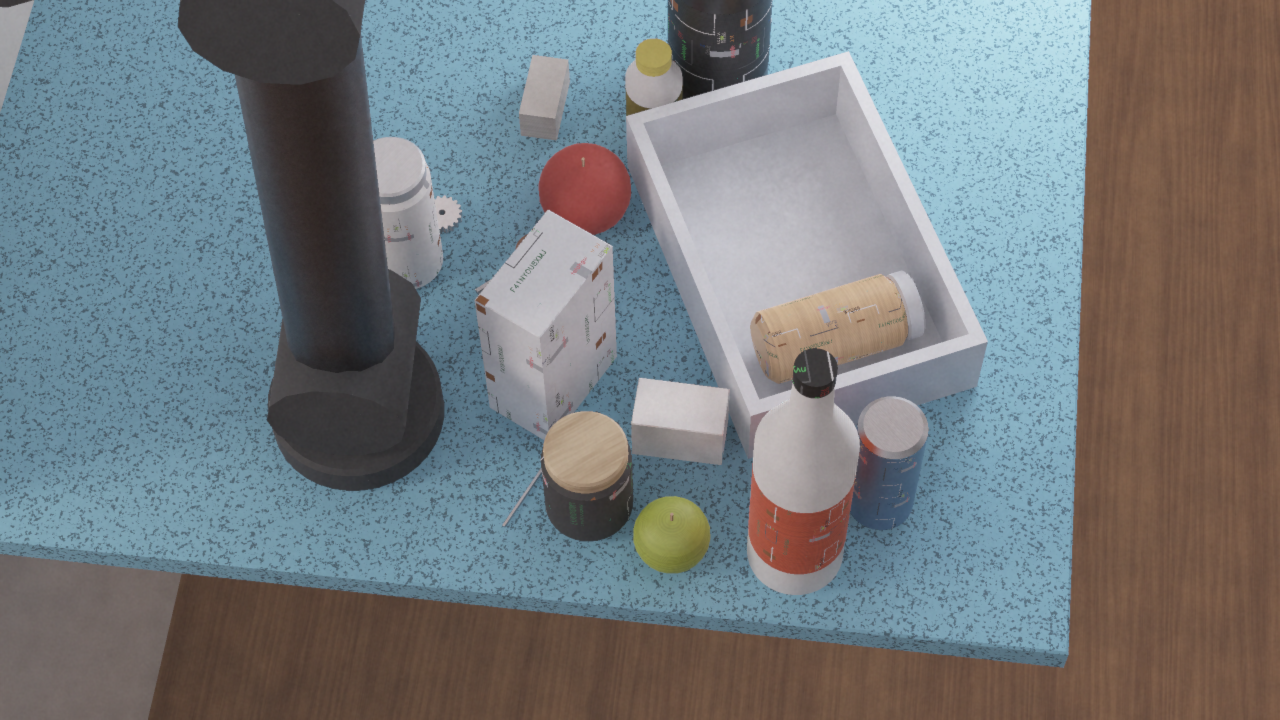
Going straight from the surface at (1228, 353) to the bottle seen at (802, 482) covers 1.47 m.
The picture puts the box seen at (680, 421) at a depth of 1.86 m.
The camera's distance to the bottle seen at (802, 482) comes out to 1.68 m.
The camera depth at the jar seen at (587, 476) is 1.79 m.
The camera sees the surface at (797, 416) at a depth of 1.64 m.
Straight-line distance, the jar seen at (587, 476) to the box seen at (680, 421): 0.11 m.
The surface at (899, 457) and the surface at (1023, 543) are 0.17 m apart.
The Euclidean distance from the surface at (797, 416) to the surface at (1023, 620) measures 0.32 m.
